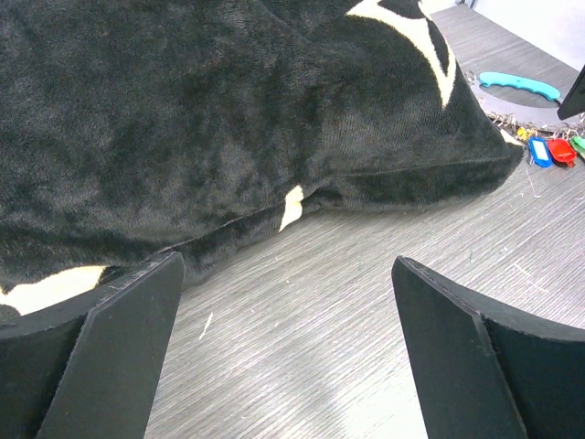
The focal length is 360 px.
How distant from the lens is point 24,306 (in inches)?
9.22

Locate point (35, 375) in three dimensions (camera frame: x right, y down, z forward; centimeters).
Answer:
(-4.6, 2.8, 6.4)

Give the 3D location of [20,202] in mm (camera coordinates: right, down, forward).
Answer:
(-156, -11, 204)

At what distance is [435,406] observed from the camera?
10.6cm

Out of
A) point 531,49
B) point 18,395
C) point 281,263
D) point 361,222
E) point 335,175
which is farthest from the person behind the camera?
point 531,49

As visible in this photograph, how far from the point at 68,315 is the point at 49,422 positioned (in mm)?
22

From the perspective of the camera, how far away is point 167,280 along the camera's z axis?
0.428 feet

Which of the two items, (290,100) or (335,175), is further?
(335,175)

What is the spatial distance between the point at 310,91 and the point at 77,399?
0.234 meters

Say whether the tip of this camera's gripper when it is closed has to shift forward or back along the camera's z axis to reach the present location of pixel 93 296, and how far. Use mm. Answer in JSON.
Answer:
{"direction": "back", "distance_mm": 53}

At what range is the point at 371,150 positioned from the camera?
12.05 inches

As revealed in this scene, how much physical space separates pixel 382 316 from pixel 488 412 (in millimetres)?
254

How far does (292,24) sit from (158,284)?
213 mm

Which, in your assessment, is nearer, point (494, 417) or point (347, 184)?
point (494, 417)

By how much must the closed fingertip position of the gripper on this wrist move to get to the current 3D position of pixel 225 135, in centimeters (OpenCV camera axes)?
(-4.6, -7.7, 10.4)

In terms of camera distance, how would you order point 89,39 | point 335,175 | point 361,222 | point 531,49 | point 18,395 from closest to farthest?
point 18,395, point 89,39, point 335,175, point 361,222, point 531,49

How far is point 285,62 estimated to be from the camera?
248 millimetres

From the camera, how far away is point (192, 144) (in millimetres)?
246

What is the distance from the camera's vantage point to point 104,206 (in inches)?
9.06

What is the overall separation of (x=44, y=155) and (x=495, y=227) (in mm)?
409

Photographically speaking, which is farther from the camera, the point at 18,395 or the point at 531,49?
the point at 531,49

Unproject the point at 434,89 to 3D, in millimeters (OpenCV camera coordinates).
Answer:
(115, -107, 288)

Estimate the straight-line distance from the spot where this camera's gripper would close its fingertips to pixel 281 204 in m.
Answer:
0.162

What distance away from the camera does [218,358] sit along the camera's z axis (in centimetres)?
30.0

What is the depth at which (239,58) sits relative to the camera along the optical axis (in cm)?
24.0

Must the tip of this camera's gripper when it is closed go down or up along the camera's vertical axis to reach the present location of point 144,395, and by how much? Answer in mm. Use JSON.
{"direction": "down", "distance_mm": 37}

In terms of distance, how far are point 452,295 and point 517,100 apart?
54.5 centimetres
